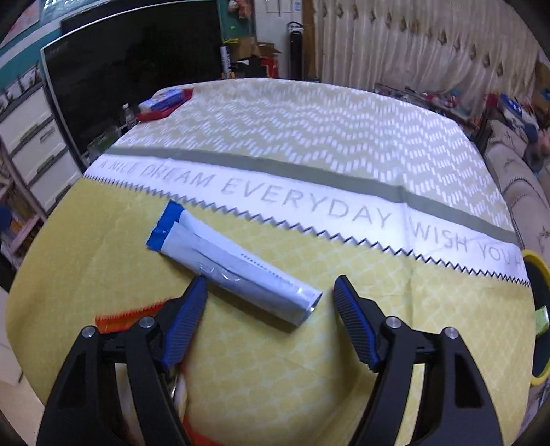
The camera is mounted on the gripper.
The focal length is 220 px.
Query: Tell me the distance from the camera to the spot at x=152, y=114.
[A] 29.5 centimeters [B] 14.9 centimeters [C] 20.9 centimeters [D] 10.6 centimeters
Result: A
Query: Which is farther from the spot the photo was taken from, the spot at x=273, y=250 or the spot at x=366, y=195?
[A] the spot at x=273, y=250 [B] the spot at x=366, y=195
Result: B
Query: Along the optical axis, what's the offset from the spot at x=297, y=214 to the spot at x=415, y=146?
[A] 6.8 centimeters [B] 4.5 centimeters
Result: A
Query: does the spot at x=397, y=227 sit closer to the lens than the spot at x=302, y=46 does
[A] Yes [B] No
Result: A
